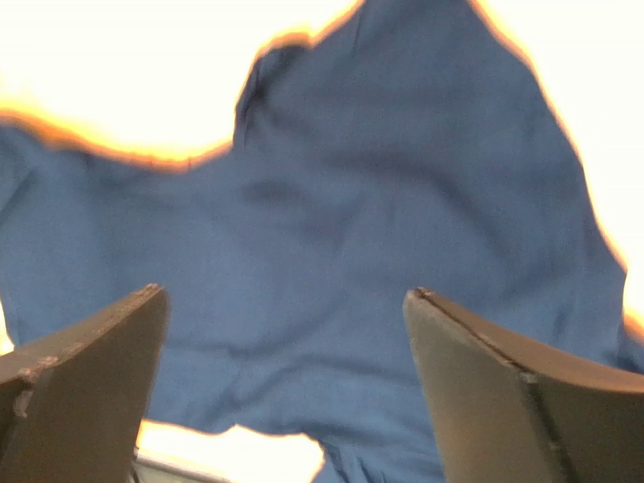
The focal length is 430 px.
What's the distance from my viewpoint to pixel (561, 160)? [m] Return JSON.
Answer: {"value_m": 0.280}
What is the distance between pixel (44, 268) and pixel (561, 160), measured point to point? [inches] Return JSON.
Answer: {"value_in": 20.1}
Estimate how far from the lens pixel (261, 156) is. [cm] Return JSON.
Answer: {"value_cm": 33.9}
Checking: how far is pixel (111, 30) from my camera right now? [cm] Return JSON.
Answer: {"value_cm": 33.7}
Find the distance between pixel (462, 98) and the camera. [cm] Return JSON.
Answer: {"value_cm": 28.3}
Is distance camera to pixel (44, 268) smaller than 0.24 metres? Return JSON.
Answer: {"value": false}
